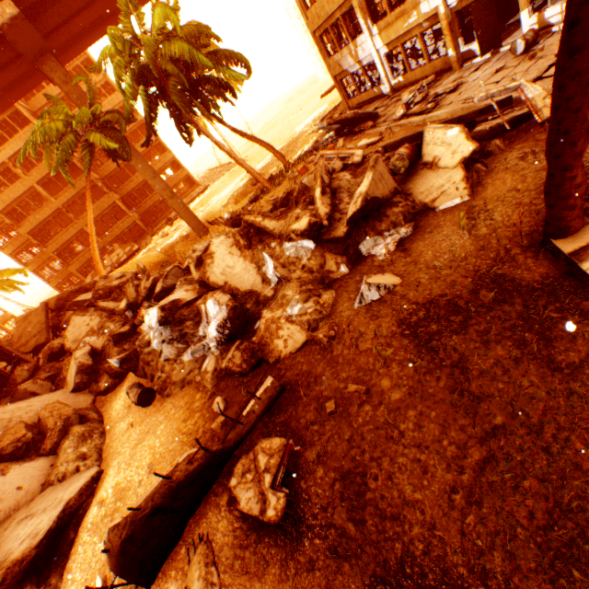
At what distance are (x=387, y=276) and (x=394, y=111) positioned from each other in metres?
14.2

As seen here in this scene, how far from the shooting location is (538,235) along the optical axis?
208 inches

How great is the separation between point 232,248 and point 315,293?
349cm

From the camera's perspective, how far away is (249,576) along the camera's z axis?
4.04 meters

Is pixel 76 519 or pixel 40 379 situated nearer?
pixel 76 519

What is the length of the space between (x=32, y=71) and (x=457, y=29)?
32106 mm

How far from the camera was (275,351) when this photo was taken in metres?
7.01

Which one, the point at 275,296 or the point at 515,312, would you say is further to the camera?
the point at 275,296

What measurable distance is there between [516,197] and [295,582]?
768cm

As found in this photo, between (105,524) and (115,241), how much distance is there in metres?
38.7

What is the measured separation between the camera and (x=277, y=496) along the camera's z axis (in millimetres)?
4316

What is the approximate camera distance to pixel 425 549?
3.41 metres

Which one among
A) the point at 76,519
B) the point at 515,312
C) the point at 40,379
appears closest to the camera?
the point at 515,312

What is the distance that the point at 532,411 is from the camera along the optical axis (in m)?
3.69

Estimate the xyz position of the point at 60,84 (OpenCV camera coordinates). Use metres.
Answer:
(-16.89, -15.16, 21.23)

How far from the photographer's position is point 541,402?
3521 millimetres

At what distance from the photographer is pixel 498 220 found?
5.97 m

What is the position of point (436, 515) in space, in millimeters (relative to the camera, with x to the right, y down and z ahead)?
(1696, 2639, 3512)

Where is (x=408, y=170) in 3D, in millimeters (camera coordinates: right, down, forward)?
(3226, -3514, 8359)

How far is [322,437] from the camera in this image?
4871mm

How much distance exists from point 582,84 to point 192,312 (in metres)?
9.04

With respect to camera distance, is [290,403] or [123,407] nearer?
[290,403]

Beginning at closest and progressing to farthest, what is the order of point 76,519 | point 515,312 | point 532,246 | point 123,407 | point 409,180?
1. point 515,312
2. point 532,246
3. point 76,519
4. point 409,180
5. point 123,407
